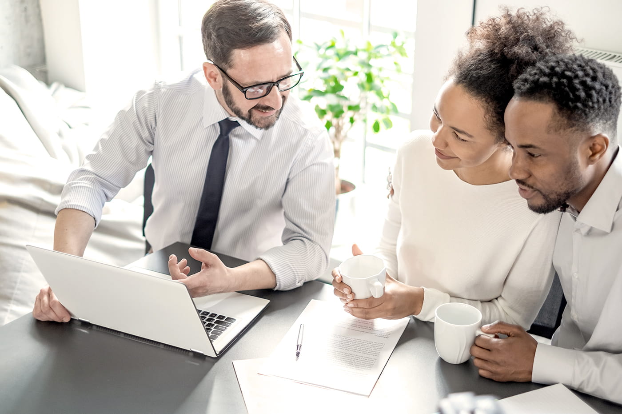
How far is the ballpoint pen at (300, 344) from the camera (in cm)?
119.0
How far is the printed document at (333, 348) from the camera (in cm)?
117.3
